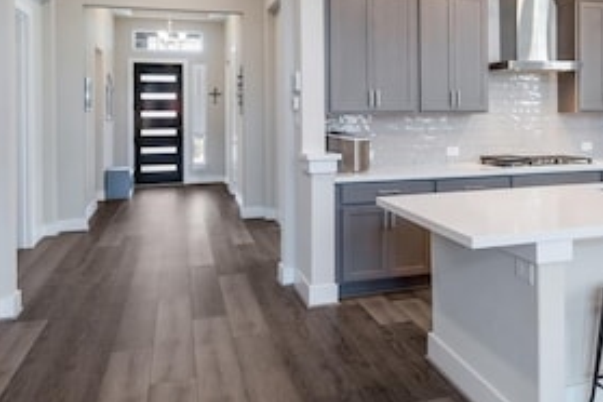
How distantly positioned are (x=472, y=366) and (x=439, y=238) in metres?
0.61

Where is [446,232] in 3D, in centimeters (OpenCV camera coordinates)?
(52, 11, 219)

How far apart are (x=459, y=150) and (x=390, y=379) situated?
2.55m

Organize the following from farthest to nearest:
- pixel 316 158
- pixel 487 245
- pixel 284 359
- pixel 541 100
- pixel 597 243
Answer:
1. pixel 541 100
2. pixel 316 158
3. pixel 284 359
4. pixel 597 243
5. pixel 487 245

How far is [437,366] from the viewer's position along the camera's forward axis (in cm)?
315

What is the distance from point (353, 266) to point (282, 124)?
3.99 ft

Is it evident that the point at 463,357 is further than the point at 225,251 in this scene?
No

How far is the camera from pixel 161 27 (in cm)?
1090

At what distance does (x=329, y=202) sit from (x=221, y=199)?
17.3 ft

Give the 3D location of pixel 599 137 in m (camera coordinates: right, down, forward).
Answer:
(2.76, -0.58, 5.36)

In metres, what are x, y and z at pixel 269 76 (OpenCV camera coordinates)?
(-0.33, -1.44, 7.19)

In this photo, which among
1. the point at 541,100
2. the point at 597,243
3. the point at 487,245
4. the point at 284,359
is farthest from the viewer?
the point at 541,100

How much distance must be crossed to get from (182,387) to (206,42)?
872cm

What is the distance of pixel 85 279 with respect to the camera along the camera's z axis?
524 cm

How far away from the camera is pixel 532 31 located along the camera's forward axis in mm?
4790

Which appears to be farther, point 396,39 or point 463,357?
point 396,39

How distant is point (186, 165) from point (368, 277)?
7532mm

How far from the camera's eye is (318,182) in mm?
4313

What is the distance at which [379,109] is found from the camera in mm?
4615

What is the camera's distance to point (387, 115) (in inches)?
196

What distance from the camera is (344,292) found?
14.8 feet

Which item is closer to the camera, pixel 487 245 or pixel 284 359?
pixel 487 245

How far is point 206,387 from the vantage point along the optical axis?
10.4 ft
